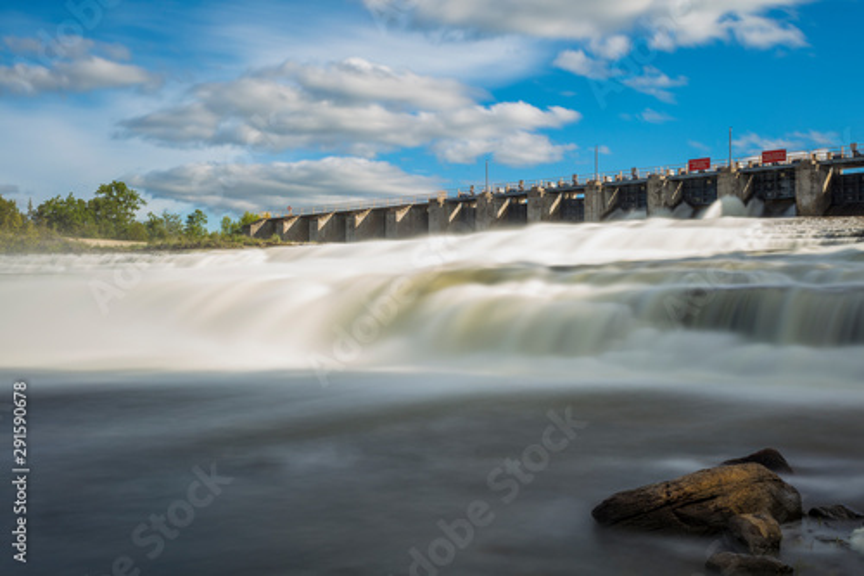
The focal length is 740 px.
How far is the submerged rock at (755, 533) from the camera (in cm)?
414.1
